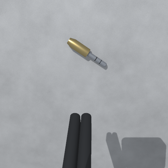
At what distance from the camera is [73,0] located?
8.73 inches

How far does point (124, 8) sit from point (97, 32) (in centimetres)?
4.4

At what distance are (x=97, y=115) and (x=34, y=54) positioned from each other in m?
0.132

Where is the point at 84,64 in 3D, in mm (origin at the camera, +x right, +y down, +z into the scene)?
(1, -28, 252)

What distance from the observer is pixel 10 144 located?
0.310 m

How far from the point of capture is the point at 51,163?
323 millimetres

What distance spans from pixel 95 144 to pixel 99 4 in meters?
0.220

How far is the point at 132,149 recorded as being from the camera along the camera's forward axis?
1.002 feet

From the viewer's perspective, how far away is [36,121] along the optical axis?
29.1 cm

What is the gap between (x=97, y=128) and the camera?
29.2cm

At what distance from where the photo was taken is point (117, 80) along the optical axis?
25.9 centimetres

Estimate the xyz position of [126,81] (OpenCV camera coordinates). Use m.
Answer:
(0.062, -0.004, 0.259)

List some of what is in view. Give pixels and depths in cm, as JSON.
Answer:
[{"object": "plug", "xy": [84, 51], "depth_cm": 23.2}]

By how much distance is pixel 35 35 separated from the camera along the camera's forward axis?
0.786ft

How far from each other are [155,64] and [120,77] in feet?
0.169
